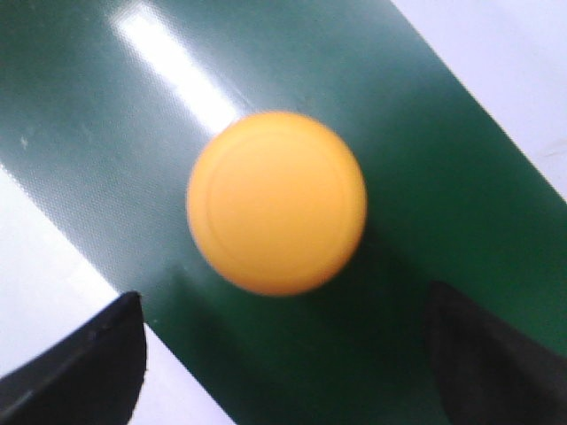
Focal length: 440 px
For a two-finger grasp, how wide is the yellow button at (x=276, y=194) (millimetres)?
To fit around the yellow button at (x=276, y=194), the fingers should spread 47 millimetres.
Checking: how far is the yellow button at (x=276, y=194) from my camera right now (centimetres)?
Along the camera's viewing axis, the yellow button at (x=276, y=194) is 10.9 centimetres out.
